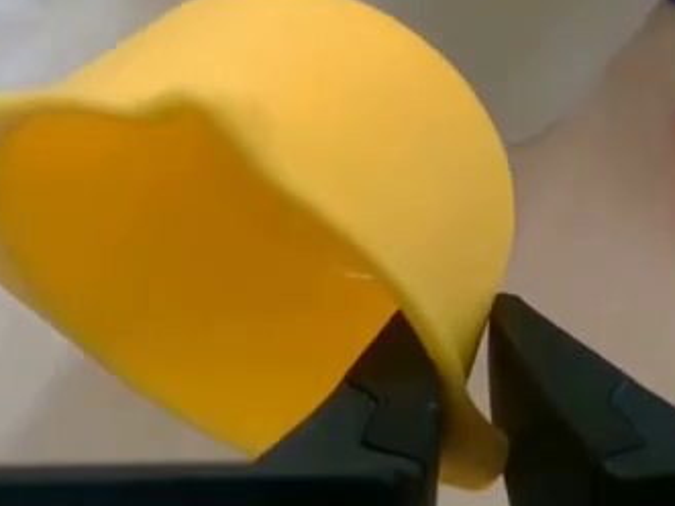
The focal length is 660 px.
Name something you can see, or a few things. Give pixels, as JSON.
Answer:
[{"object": "yellow measuring cup", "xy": [247, 241]}]

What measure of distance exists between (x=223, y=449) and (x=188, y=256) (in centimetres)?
8.5

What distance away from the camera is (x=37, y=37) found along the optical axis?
0.266m

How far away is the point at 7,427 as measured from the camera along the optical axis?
0.198m

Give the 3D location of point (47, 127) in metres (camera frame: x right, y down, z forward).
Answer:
(-0.043, -0.019, 0.104)

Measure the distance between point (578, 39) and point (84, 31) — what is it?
0.625 ft

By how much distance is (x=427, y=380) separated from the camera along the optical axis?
0.077m

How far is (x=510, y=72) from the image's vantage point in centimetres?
21.9

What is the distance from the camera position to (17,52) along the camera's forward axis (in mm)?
261

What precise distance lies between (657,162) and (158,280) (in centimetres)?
22.3

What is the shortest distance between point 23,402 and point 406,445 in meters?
0.169

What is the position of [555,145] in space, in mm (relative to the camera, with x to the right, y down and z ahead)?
(92, -45, 268)

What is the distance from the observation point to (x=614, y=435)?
6.3cm

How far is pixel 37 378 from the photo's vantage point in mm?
205

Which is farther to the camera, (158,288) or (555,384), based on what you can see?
(158,288)

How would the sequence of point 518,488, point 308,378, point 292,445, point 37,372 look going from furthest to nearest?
point 37,372
point 308,378
point 518,488
point 292,445

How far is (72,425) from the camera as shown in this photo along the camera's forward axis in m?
0.199
